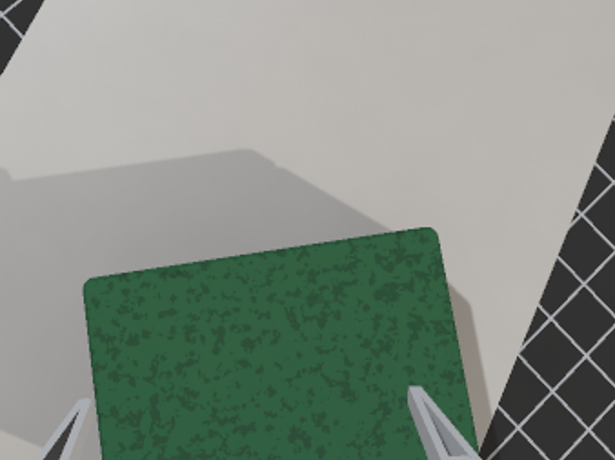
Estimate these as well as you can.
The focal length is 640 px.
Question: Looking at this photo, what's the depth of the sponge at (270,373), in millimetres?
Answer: Approximately 184 mm.

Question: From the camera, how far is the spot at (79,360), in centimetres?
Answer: Approximately 21.1 cm.

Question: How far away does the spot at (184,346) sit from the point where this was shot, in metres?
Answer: Approximately 0.181 m.

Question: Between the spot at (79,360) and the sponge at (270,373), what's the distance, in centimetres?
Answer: Approximately 7.1 cm.

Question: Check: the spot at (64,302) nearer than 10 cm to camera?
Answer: Nope.

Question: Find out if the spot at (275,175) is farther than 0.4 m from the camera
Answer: Nope.

